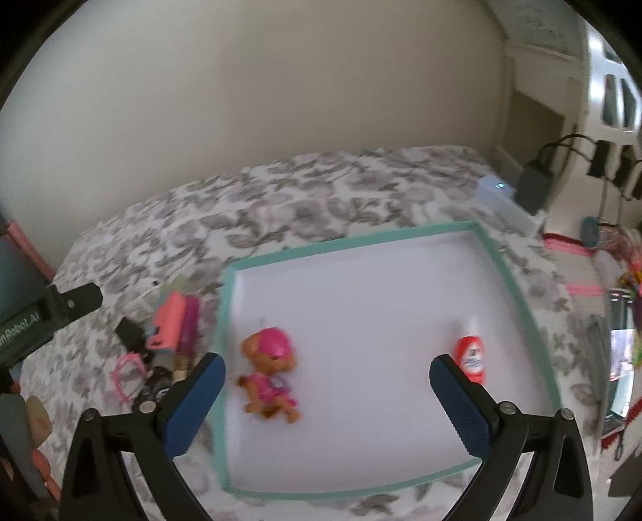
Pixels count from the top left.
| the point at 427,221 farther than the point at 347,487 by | 5.8in |
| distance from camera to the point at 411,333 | 8.3in |
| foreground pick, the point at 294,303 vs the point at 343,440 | the point at 343,440 |
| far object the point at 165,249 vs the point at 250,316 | the point at 165,249 |
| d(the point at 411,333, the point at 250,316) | 6.3in |
